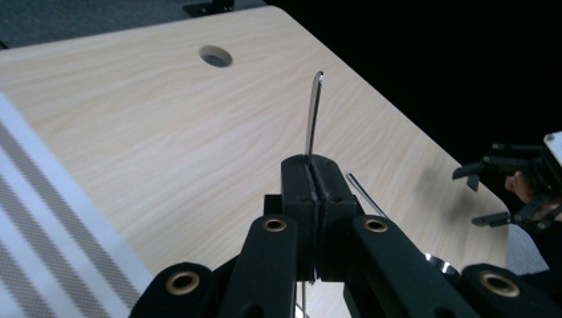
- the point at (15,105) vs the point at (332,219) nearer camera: The point at (332,219)
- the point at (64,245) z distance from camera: 22.1 centimeters
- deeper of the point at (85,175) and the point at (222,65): The point at (222,65)
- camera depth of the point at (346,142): 43.3 centimeters
